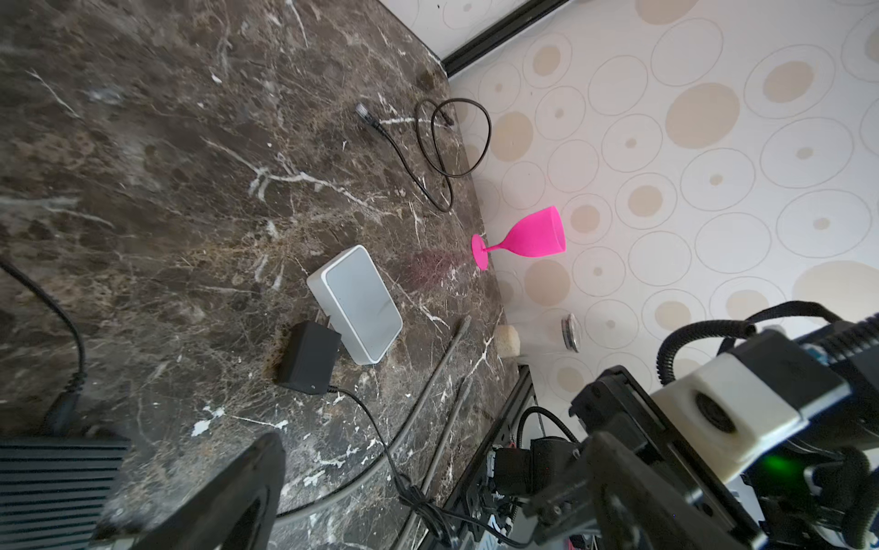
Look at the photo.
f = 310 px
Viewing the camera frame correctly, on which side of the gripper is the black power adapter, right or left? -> left
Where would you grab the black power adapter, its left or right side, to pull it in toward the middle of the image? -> right
